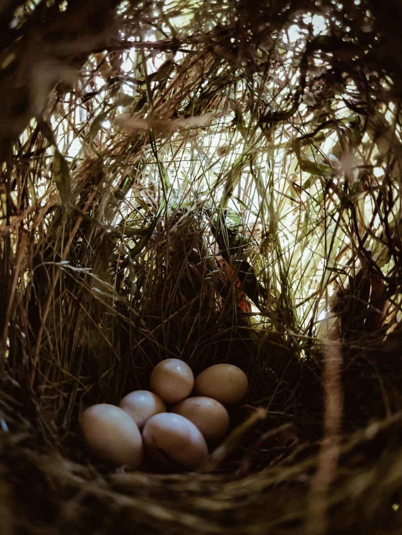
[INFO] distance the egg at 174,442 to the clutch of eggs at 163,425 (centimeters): 1.5
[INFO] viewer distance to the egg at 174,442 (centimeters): 43.3
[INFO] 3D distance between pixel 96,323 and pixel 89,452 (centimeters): 11.9
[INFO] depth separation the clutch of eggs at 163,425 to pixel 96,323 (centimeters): 7.0
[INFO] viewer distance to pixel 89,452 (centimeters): 42.7
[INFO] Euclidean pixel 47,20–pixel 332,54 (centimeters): 21.5
